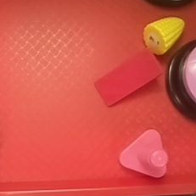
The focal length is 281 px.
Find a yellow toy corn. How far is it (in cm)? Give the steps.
Location: (163, 34)
Opposite edges: (148, 47), (177, 18)
Size in pixels = sqrt((177 - 148)^2 + (47 - 18)^2) = 41 px
Physical size ≈ 4.2 cm
Depth = focal length * physical size / size in pixels = 281 * 4.2 / 41 = 28.8 cm
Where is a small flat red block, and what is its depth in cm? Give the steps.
Location: (128, 79)
Opposite edges: (100, 95), (156, 59)
Size in pixels = sqrt((156 - 100)^2 + (95 - 59)^2) = 67 px
Physical size ≈ 6.7 cm
Depth = focal length * physical size / size in pixels = 281 * 6.7 / 67 = 28.1 cm
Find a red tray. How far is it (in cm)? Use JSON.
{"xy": [19, 20], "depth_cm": 30.6}
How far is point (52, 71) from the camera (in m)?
0.30
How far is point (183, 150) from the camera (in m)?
0.30
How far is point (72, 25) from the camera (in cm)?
30.6
